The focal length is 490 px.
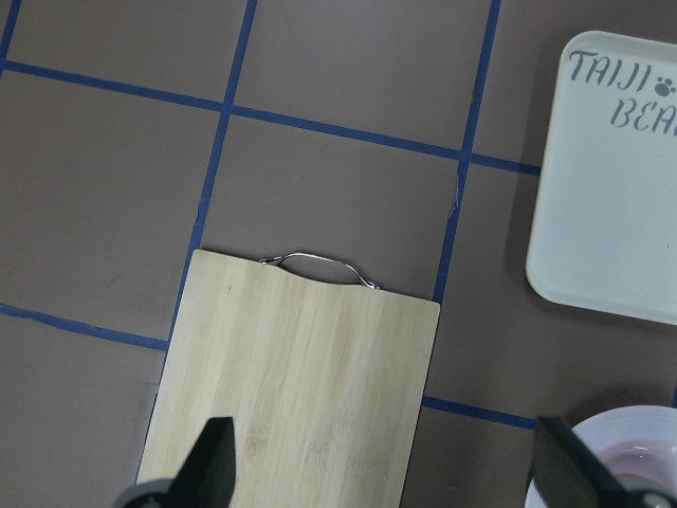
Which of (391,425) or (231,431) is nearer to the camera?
(231,431)

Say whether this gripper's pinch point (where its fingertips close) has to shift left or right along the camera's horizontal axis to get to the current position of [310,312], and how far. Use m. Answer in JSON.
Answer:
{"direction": "left", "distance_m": 0.042}

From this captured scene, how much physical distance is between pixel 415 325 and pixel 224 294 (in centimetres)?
18.4

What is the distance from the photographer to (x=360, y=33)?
494 millimetres

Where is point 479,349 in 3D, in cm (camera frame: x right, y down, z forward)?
(13.2, 9.0, 46.8)

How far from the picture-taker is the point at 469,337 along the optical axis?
0.470m

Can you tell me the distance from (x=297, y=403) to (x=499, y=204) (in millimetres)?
272

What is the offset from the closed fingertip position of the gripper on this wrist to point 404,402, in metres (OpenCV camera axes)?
(0.047, 0.079, 0.297)

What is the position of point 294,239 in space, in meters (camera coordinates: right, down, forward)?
(-0.046, -0.016, 0.481)

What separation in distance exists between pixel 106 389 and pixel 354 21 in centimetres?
44.0

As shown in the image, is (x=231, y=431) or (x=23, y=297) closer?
(x=231, y=431)

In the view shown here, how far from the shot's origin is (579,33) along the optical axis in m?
0.489

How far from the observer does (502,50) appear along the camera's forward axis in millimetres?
489

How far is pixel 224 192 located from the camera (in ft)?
1.593

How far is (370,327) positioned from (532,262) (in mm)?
166

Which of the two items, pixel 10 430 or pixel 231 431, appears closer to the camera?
pixel 231 431

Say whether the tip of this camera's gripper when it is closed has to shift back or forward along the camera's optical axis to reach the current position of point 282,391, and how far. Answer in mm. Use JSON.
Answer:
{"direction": "forward", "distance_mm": 301}

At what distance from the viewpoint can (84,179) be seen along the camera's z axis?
49.0 centimetres

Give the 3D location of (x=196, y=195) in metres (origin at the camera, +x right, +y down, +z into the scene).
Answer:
(-0.144, -0.060, 0.486)

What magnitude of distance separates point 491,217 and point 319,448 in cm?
27.3

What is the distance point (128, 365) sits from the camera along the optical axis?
0.477m

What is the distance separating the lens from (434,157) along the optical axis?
48.3 centimetres

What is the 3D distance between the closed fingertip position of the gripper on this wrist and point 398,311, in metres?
0.307

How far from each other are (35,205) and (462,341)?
17.43 inches

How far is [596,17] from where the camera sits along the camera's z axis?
0.490 metres
